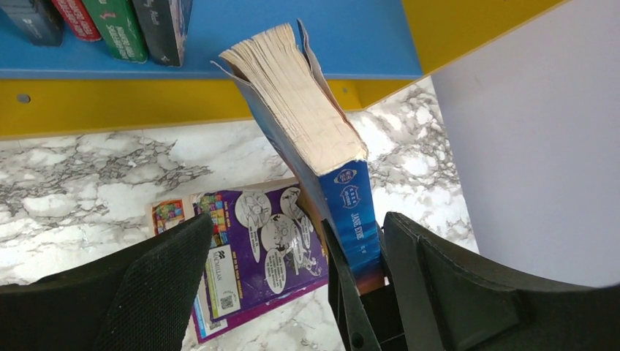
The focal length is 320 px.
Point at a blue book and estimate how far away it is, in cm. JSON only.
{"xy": [307, 124], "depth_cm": 15.3}
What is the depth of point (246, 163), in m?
0.436
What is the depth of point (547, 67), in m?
0.594
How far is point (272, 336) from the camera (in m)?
0.409
